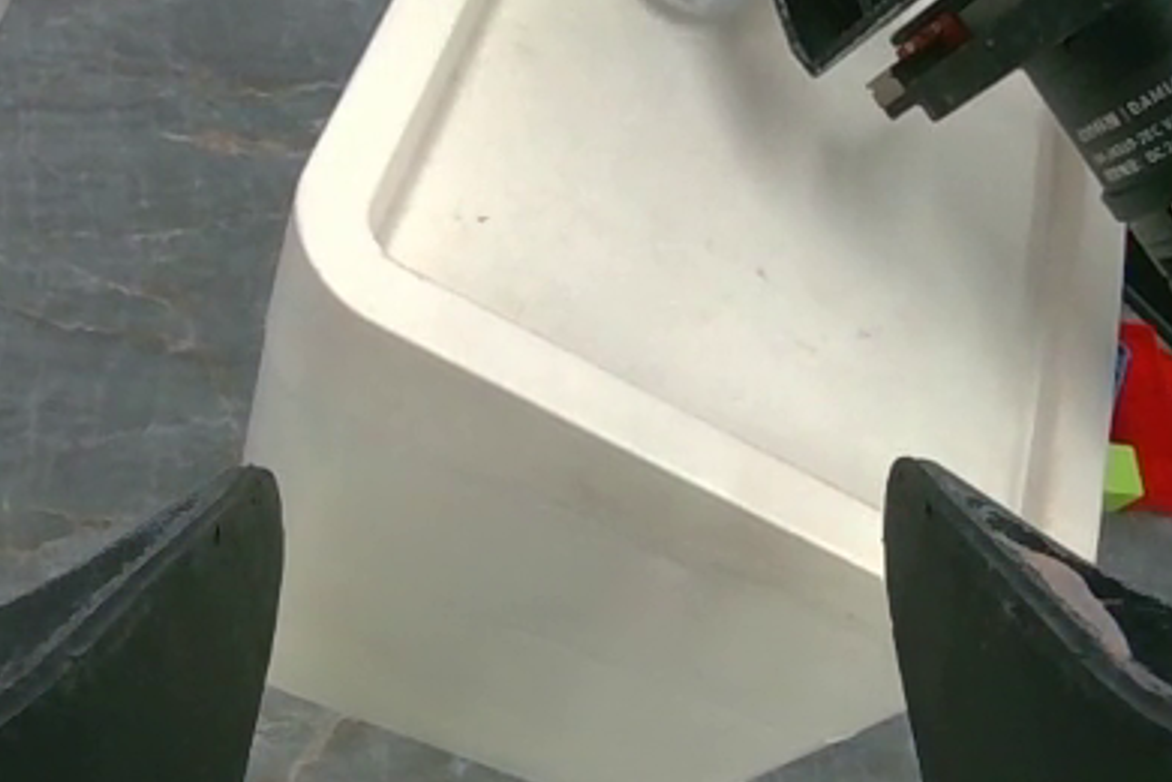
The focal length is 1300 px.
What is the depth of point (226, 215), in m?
0.56
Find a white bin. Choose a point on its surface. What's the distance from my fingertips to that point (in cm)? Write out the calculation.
Where the fingertips would meet: pixel (577, 491), depth ≈ 14.9 cm
White bin: pixel (665, 287), depth ≈ 30.9 cm
Forward = object depth − fingertip depth = 30.9 − 14.9 = 16.0 cm
Right of the fingertips ≈ 1.9 cm
Down from the fingertips ≈ -2.8 cm
Straight-line distance = √(forward² + right² + down²) = √(16.0² + 1.9² + (-2.8)²) = 16.4 cm
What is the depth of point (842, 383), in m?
0.31
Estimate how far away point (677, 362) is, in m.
0.30
